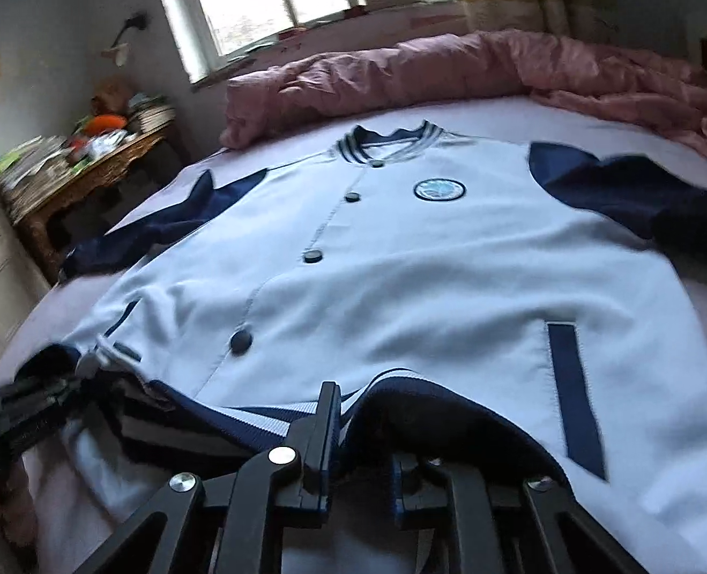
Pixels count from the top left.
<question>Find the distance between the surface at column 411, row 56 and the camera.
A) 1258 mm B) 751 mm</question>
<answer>B</answer>
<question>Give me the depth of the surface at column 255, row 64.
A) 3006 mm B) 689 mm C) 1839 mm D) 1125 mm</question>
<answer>D</answer>
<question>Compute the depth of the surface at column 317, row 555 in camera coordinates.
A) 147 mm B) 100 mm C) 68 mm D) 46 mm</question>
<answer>B</answer>
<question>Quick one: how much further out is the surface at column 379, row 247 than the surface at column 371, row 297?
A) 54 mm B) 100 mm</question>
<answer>A</answer>
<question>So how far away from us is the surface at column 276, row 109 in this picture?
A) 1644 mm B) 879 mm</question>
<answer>B</answer>
